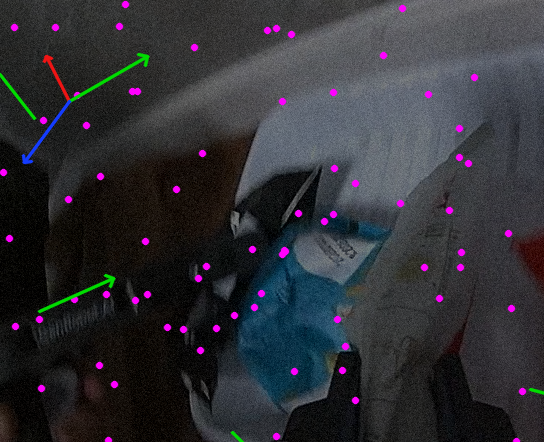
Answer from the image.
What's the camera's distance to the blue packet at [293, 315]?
8.3 inches
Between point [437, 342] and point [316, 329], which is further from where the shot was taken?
Point [316, 329]
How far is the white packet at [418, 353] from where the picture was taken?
4.3 inches
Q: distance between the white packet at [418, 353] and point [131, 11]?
10.5 inches
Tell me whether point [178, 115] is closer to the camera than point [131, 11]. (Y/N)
N
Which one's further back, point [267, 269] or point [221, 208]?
Point [221, 208]
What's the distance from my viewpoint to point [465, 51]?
8.1 inches
